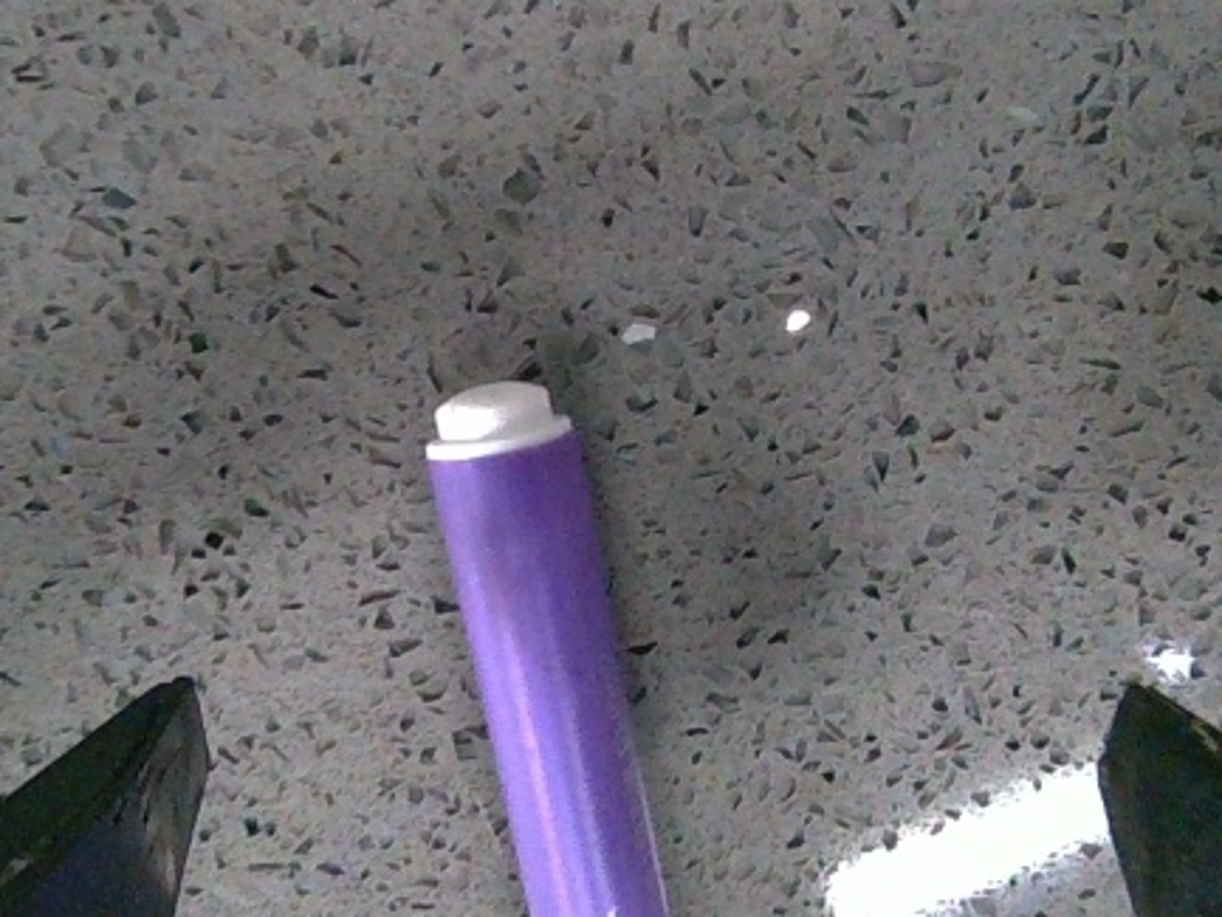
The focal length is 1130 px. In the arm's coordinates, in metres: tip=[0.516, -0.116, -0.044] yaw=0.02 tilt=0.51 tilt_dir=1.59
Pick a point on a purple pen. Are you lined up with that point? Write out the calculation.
Purple pen: pixel (565, 760)
Spot straight below the gripper: (621, 692)
Error right in the image ≈ -0.005 m
Error up in the image ≈ -0.007 m
Image right, in the arm's axes = (cos(yaw), sin(yaw)) = (cos(0.02), sin(0.02)) = (1.000, 0.020)
Image up, in the arm's axes = (-sin(yaw), cos(yaw)) = (-0.020, 1.000)
Move = error right * image right + error up * image up = -0.005 * (1.000, 0.020) + (-0.007) * (-0.020, 1.000) = (-0.005, -0.007) m
Goal = tip + move = (0.516, -0.116) + (-0.005, -0.007) = (0.511, -0.123) m
Distance to move = sqrt((-0.005)^2 + (-0.007)^2) = 0.009 m
Lined up (within 0.02 m)? 0.009 < 0.02, so yes
